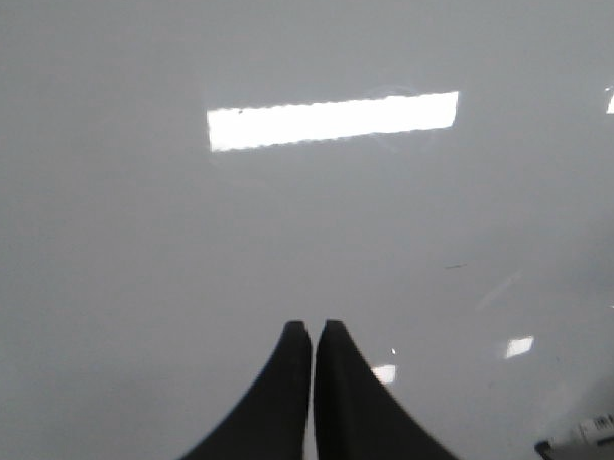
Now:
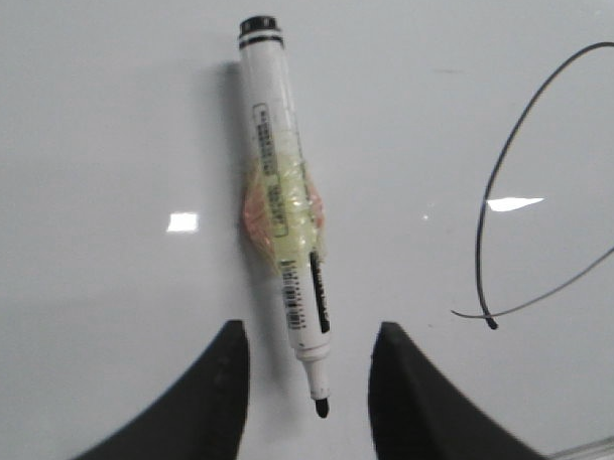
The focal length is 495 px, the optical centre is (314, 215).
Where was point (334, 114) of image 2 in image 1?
[382, 310]
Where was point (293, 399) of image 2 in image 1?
out of view
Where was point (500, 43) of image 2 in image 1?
[489, 238]
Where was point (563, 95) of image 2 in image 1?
[549, 263]
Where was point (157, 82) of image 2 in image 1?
[266, 313]
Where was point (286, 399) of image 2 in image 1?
out of view
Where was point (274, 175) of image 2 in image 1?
hidden
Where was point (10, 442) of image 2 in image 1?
out of view
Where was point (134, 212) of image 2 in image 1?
hidden
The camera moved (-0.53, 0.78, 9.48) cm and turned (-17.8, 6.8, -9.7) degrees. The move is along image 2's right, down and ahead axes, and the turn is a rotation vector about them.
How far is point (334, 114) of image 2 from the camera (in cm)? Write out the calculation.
Same point in image 1: (382, 310)
Lens distortion: small
Without the rotation = (382, 310) rotated by (17.8, -6.8, 9.7) degrees = (318, 160)
Disparity in y = 160 − 114 = 46 px
Pixels from centre = 160 − 215 = -55 px
Depth = (focal length × move down − pixels from centre × move ahead) / disparity = (495 × 0.78 − (-55) × 9.48) / 46 = (386.1 − (-521.4)) / 46 = 907.5 / 46 = 19.7 cm
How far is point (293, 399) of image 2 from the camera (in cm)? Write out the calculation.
Same point in image 1: out of view, so can't triangulate
Estimated depth ≈ 20.0 cm
